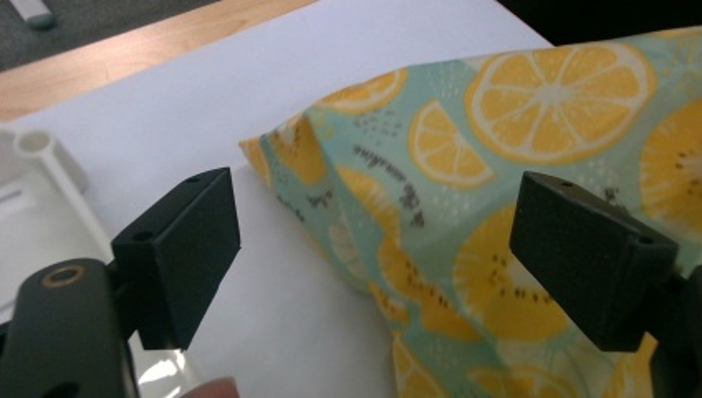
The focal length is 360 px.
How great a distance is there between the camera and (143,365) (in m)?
0.165

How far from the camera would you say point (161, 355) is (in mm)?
169

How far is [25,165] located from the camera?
0.188 metres

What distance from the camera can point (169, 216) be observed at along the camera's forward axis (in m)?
0.076

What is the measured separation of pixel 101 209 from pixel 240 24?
0.199 meters

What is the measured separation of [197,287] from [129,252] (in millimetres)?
18

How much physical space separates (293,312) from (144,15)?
130.2cm

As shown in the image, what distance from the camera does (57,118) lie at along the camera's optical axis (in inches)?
8.55

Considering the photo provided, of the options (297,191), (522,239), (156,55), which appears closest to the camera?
(522,239)

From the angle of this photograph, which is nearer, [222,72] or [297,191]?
[297,191]

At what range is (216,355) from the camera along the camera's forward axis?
0.176m

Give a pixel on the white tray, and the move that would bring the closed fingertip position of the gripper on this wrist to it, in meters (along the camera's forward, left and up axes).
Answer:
(42, 166), offset (0.063, 0.153, 0.011)

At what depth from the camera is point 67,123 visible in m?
0.217

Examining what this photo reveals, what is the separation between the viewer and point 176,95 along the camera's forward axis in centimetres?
24.1

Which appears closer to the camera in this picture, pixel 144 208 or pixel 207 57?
pixel 144 208

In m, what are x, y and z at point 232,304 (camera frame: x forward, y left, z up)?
(0.188, 0.062, -0.055)

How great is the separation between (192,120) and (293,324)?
14.6 cm

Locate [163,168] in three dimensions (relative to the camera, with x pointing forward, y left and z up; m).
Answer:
(0.215, 0.113, 0.019)
